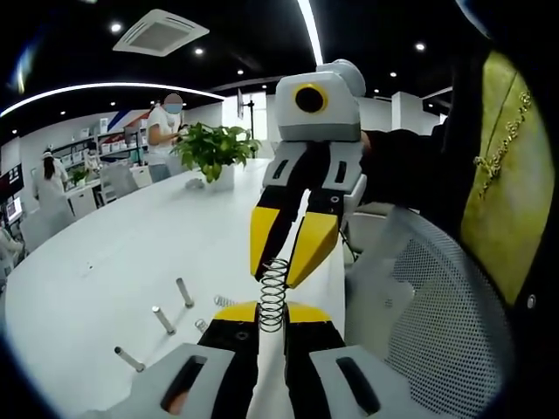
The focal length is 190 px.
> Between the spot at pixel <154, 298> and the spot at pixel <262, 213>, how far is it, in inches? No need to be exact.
approximately 11 in
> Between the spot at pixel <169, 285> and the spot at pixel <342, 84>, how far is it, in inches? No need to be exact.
approximately 16 in
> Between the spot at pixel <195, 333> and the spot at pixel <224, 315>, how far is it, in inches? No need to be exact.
approximately 8 in
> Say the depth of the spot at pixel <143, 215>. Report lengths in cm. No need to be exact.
approximately 61 cm
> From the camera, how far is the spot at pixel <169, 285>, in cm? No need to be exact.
approximately 30 cm
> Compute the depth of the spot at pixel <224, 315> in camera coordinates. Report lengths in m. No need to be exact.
approximately 0.08 m
